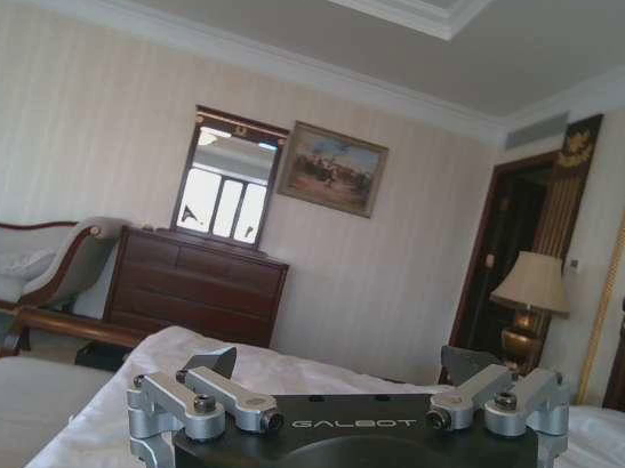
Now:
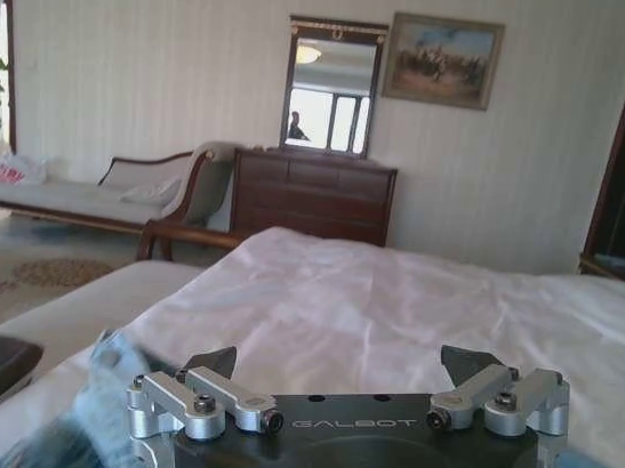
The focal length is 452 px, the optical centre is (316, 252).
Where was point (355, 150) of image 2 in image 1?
[246, 239]
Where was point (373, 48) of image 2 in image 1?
[273, 148]
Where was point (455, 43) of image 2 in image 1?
[346, 156]
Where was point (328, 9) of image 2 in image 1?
[234, 106]
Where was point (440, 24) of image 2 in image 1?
[335, 138]
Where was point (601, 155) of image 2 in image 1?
[461, 269]
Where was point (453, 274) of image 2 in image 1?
[354, 387]
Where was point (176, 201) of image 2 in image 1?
[45, 276]
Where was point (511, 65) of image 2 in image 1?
[392, 183]
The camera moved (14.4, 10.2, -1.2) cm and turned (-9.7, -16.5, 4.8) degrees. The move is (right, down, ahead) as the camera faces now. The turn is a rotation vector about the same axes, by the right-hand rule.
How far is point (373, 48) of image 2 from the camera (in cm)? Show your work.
Match in image 1: (273, 148)
Lens distortion: small
Corrected for the turn = (273, 148) rotated by (9.7, 16.5, -4.8) degrees = (393, 60)
Disparity in x = 393 - 373 = 20 px
Pixels from centre = 393 - 316 = 77 px
Depth = (focal length · move right - pixels from centre · move ahead) / disparity = (452 · 14.4 - 77 · (-1.2)) / 20 = (6508.8 - (-92.4)) / 20 = 6601.2 / 20 = 330.1 cm
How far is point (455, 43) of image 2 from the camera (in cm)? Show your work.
Match in image 1: (346, 156)
Lens distortion: small
Corrected for the turn = (346, 156) rotated by (9.7, 16.5, -4.8) degrees = (476, 54)
Disparity in x = 476 - 455 = 21 px
Pixels from centre = 476 - 316 = 160 px
Depth = (focal length · move right - pixels from centre · move ahead) / disparity = (452 · 14.4 - 160 · (-1.2)) / 21 = (6508.8 - (-192)) / 21 = 6700.8 / 21 = 319.1 cm
